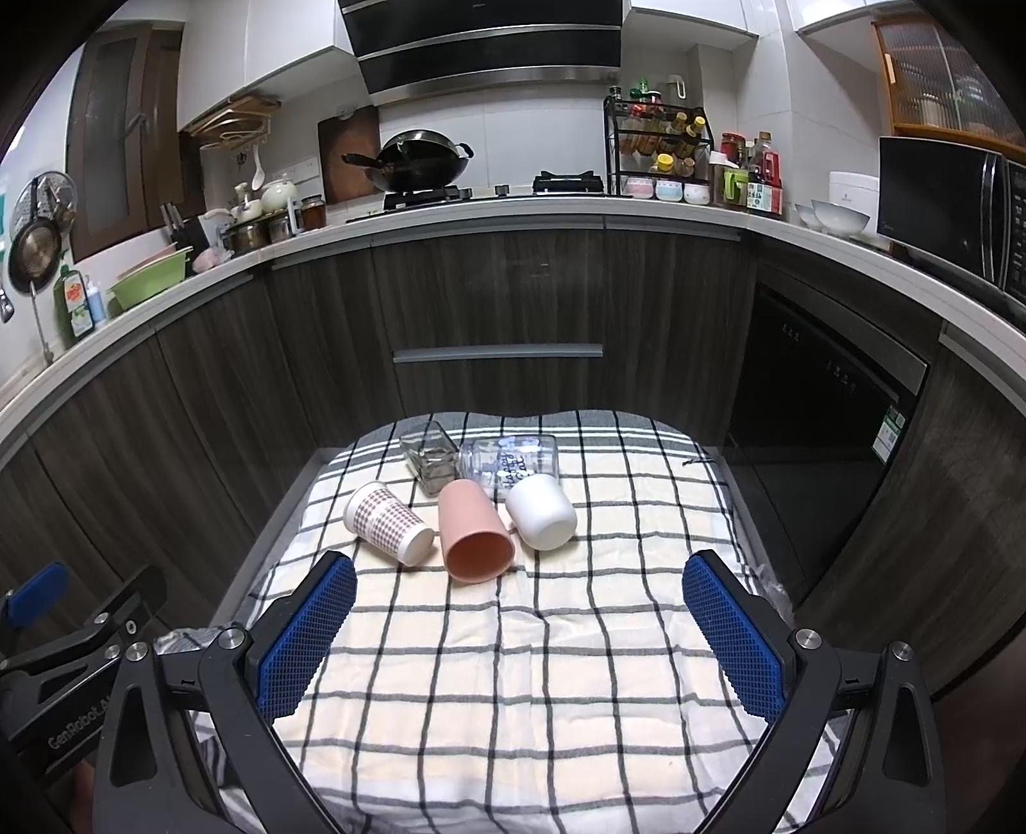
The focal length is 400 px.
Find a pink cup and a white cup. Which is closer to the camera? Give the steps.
Pink cup: at (475, 531), depth ≈ 36.6 cm
White cup: at (540, 512), depth ≈ 40.5 cm
Depths: 36.6 < 40.5
Closer to the camera: pink cup
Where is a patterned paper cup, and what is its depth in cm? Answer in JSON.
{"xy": [386, 523], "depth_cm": 40.3}
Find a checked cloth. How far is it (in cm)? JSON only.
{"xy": [513, 674], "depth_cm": 31.0}
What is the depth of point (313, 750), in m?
0.234
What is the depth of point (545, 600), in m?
0.378
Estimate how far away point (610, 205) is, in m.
0.777
